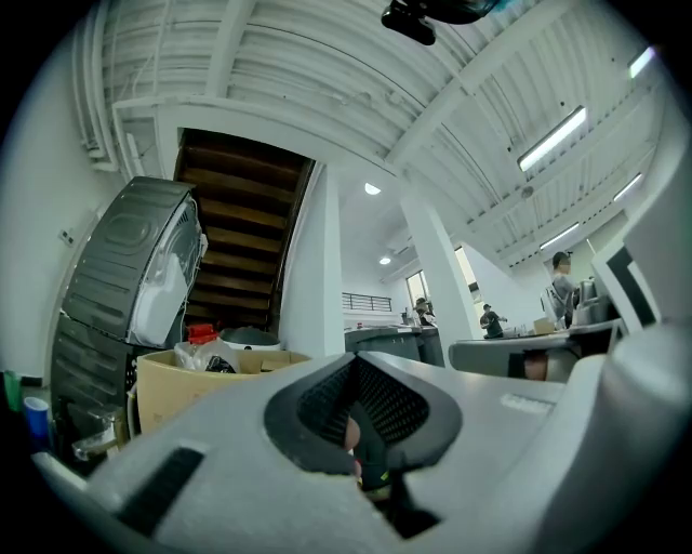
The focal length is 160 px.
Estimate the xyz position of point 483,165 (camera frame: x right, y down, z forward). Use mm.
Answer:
(1620, -1336, 1397)

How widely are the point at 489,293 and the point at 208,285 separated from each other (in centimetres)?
678.8

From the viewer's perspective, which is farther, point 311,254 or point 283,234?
point 283,234

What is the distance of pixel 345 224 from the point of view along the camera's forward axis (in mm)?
5211

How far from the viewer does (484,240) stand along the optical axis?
2665mm

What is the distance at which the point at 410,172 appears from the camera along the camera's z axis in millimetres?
1578

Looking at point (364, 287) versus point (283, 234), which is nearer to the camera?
point (283, 234)

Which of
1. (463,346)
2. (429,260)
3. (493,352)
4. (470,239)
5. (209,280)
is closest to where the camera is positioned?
(493,352)

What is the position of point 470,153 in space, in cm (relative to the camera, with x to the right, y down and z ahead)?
(135.2, -136.6, 130.0)

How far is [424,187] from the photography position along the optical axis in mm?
1672

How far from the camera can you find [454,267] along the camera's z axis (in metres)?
1.088

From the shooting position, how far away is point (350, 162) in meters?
1.268

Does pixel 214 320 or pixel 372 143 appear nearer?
pixel 372 143

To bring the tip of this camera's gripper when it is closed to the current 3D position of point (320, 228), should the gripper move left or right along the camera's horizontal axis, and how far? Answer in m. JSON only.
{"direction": "left", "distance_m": 0.192}

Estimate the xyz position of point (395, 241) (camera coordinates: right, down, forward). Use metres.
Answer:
(1.784, -1.322, 6.112)

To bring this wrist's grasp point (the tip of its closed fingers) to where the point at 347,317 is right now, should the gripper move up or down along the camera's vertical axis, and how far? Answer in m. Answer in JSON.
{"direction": "down", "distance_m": 1.561}

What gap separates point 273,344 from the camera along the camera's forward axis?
1153mm

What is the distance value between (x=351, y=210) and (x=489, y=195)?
3642 mm

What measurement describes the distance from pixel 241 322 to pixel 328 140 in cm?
233.7

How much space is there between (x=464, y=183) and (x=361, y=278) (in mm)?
5775

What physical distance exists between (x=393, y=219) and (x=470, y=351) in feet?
18.147

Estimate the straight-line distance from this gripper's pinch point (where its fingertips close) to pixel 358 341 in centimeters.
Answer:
83.2

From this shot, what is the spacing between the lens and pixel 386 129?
1.194m

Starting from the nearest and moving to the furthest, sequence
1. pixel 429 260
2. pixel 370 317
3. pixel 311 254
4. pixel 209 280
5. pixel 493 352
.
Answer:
pixel 493 352 < pixel 311 254 < pixel 429 260 < pixel 209 280 < pixel 370 317

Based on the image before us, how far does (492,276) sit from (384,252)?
4065 mm

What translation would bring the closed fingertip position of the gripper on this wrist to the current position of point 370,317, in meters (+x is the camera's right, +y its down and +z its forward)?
(0.877, 1.686, 6.531)

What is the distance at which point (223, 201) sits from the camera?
132.7 cm
